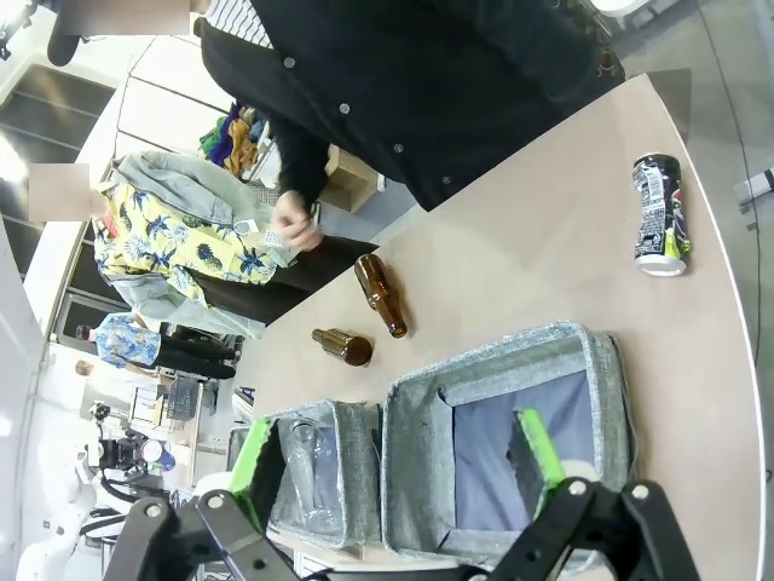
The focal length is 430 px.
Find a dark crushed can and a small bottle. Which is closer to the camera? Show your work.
Dark crushed can: pixel (662, 247), depth ≈ 32.3 cm
Small bottle: pixel (369, 266), depth ≈ 75.6 cm
Comparison: 32.3 < 75.6
Closer: dark crushed can
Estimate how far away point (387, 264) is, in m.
0.794
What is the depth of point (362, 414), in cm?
61.8
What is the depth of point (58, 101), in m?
4.344
